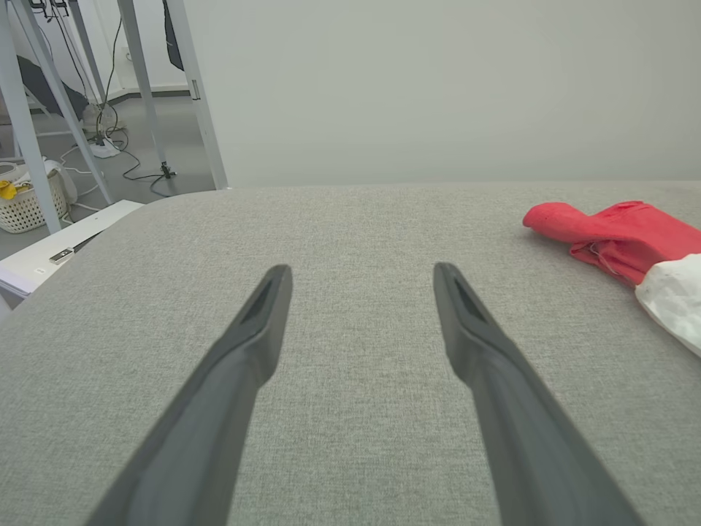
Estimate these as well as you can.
Prompt: Seen from the camera, which is farther off, pixel (499, 307) or pixel (635, 155)? Answer in a sentence.
Response: Pixel (635, 155) lies farther out.

Prompt: closest to cam between pixel (503, 201) and pixel (295, 333)? Answer in a sentence.
Response: Pixel (295, 333) is the nearer one.

Prompt: How far does the camera sit from pixel (106, 330)? Tell me briefly.
Response: Approximately 24.9 centimeters.

Prompt: What depth would a depth sensor at the camera report for pixel (19, 342)? Answer in a sentence.
Response: Pixel (19, 342) sits about 24.9 centimeters away.

Prompt: Could you estimate how far pixel (268, 185) is from the camera? Tell me briefly.
Response: 69.0 centimeters.

Prompt: Give me the direct distance from pixel (503, 201) to pixel (106, 330). Tell me briefly.
Response: Somewhere around 37.5 centimeters.

Prompt: Can you measure pixel (295, 333) to pixel (635, 155)? Answer in a sentence.
Response: It's about 66.7 centimeters.

Prompt: Distance of pixel (499, 307) relative to pixel (19, 342)? Tell me briefly.
Response: Approximately 34.5 centimeters.

